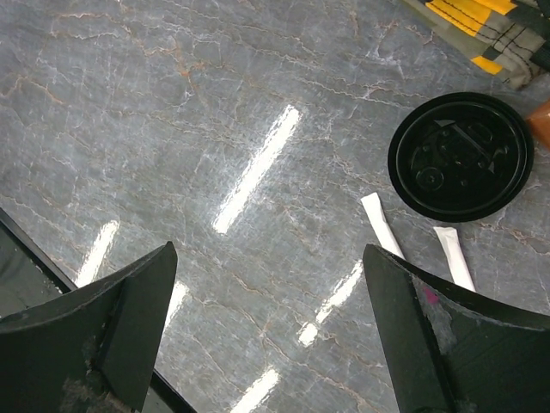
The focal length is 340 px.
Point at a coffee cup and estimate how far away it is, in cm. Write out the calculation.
Pixel: (460, 155)
Endpoints: (445, 94), (476, 219)
Size in the image = √((476 − 445)² + (219 − 94)²) = 129 px
Real size ≈ 9.0 cm
Depth = focal length × real size ÷ size in the image = 340 × 9.0 ÷ 129 = 23.7 cm
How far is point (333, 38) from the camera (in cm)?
27.3
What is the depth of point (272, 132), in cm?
30.2
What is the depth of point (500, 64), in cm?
21.6
